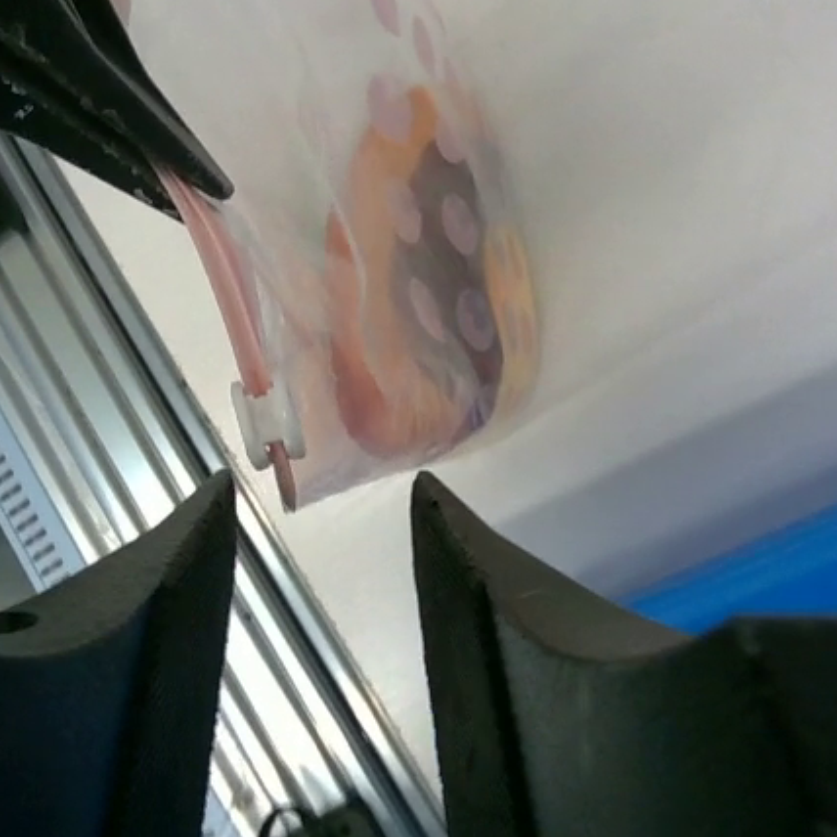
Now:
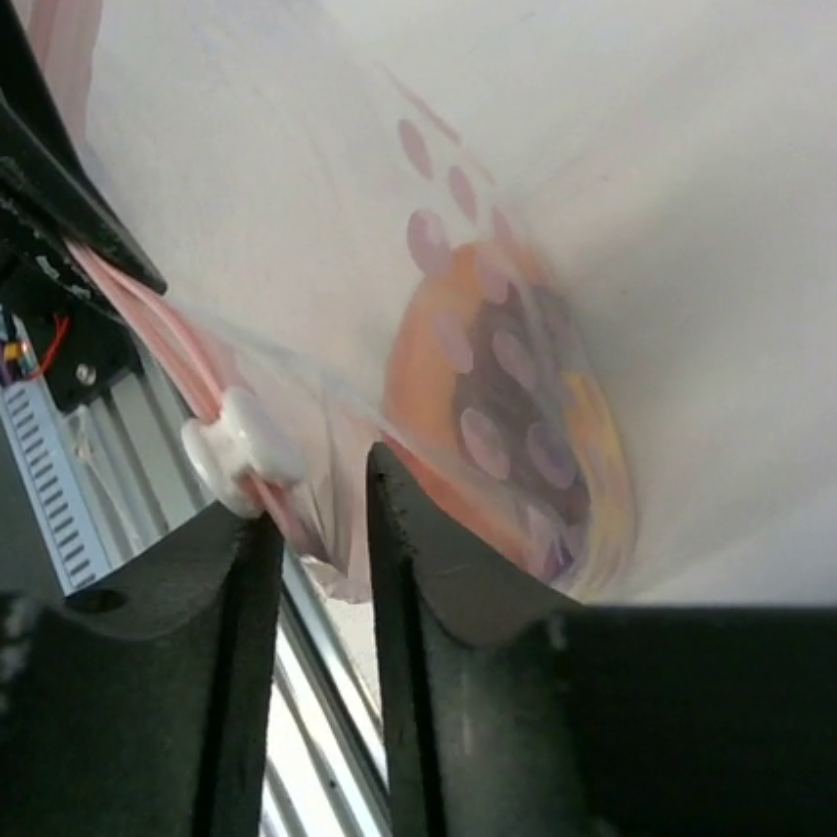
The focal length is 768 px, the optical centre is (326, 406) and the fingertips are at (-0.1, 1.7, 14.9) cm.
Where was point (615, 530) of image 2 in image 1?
[520, 376]
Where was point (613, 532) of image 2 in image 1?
[518, 379]
